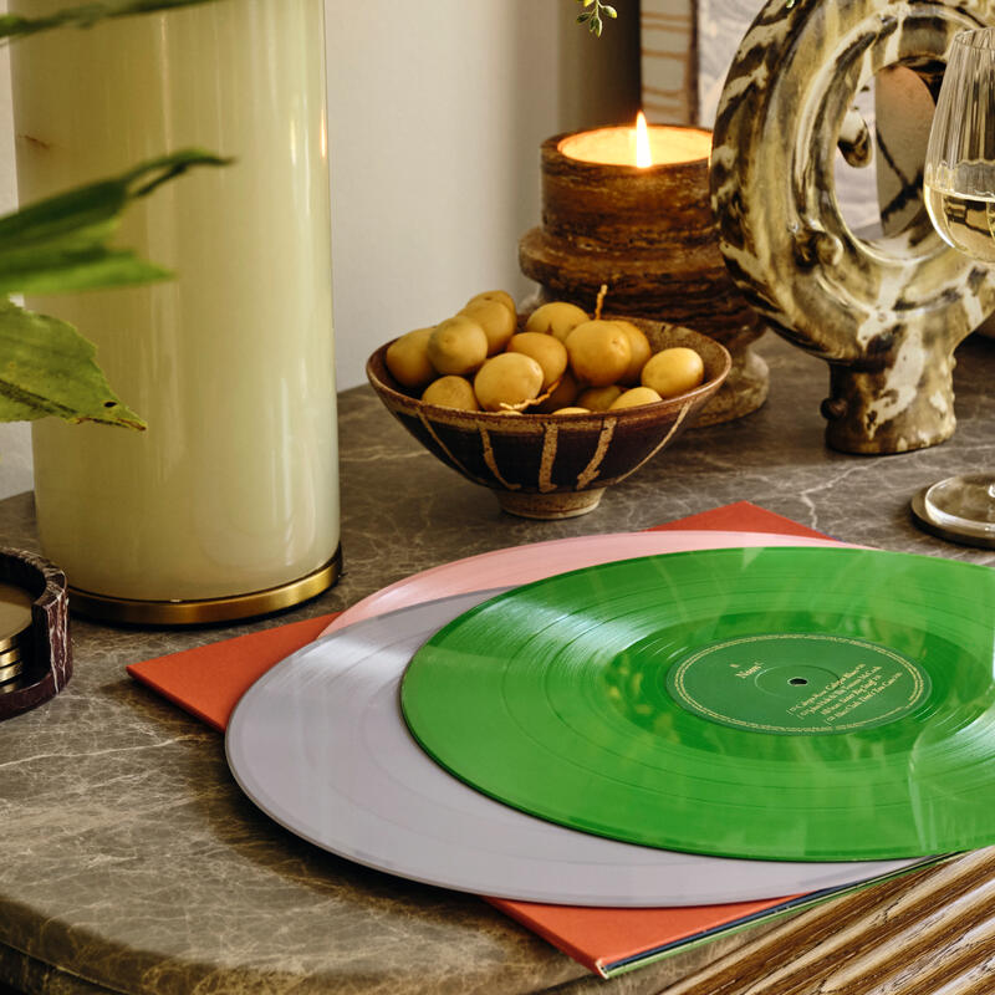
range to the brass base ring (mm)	897
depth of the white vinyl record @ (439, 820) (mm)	746
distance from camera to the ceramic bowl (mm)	954
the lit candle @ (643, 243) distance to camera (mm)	1108
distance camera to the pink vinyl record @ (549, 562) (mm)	937
